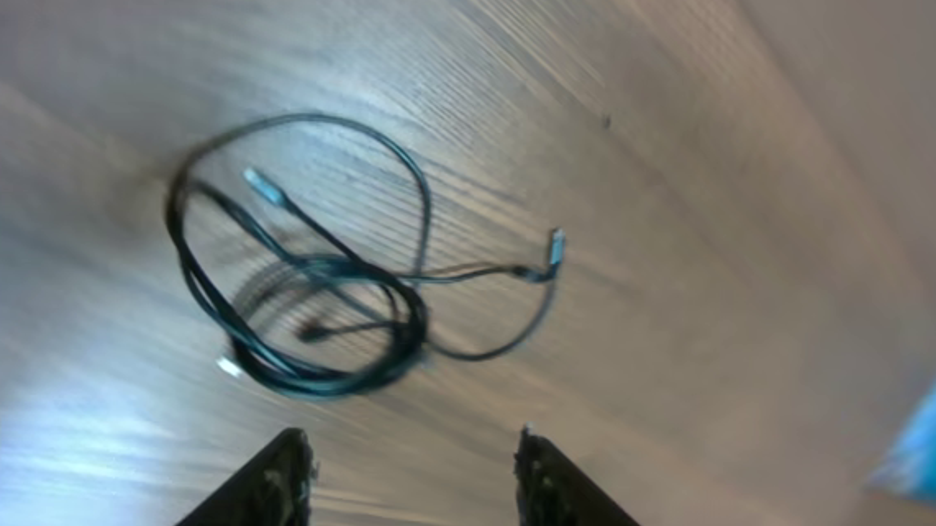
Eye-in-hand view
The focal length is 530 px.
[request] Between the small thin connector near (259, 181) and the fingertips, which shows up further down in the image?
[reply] the fingertips
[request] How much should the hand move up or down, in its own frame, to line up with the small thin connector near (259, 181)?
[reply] 3.1 centimetres down
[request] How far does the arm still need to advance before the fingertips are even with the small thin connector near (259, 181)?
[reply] 27.9 centimetres
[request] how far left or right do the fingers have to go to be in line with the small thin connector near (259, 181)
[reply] 11.1 centimetres to the left
